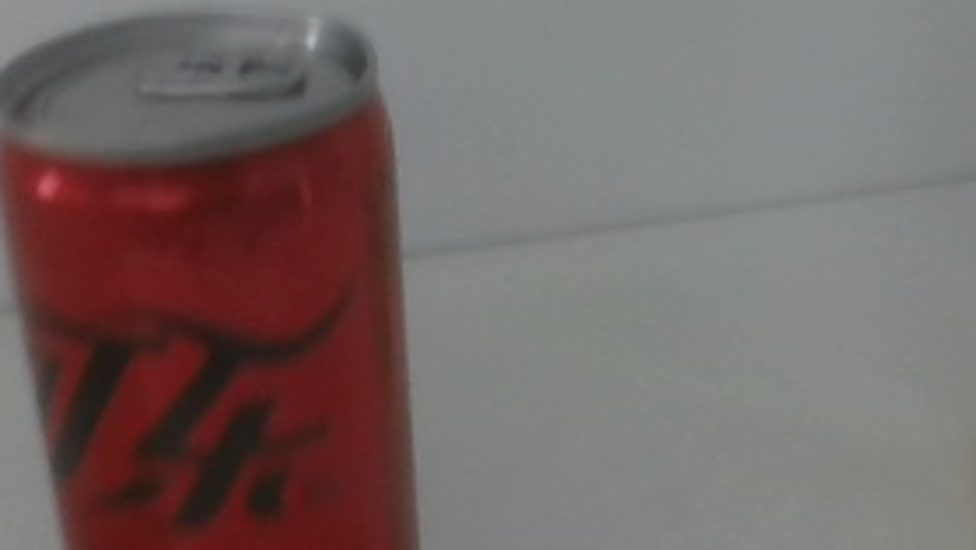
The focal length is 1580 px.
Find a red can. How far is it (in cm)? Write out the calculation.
Position in the image: (222, 471)
Edges: (54, 489), (410, 463)
Apparent size = sqrt((410 - 54)^2 + (489 - 463)^2) = 357 px
Physical size ≈ 5.2 cm
Distance from the camera = focal length * physical size / apparent size = 1580 * 5.2 / 357 = 23.0 cm
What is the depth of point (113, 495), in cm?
21.8
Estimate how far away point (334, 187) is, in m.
0.204
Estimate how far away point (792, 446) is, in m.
0.403
